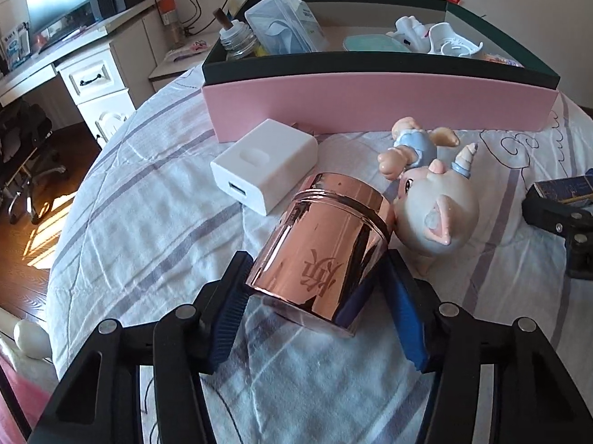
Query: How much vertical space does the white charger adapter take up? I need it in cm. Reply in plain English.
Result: Its top is 1.9 cm up.
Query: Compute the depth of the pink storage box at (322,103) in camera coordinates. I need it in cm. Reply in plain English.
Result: The pink storage box at (322,103) sits about 17.2 cm away.
